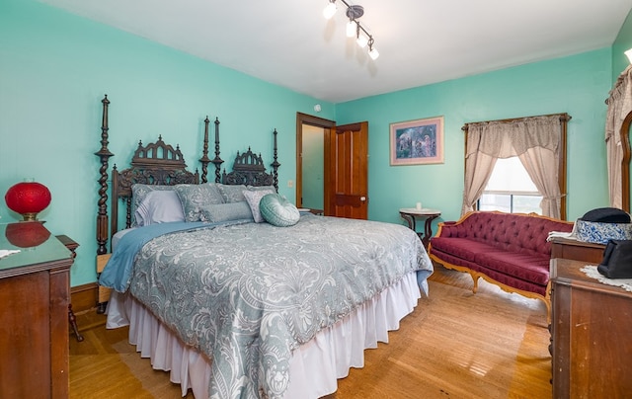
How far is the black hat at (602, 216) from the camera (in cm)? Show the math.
Edge pixels: (579, 218), (631, 221)
True size ≈ 29.8 cm
Apparent size = sqrt((631 - 579)^2 + (221 - 218)^2) = 52 px
Focal length ≈ 280 px
Depth = focal length * true size / apparent size = 280 * 29.8 / 52 = 160.5 cm
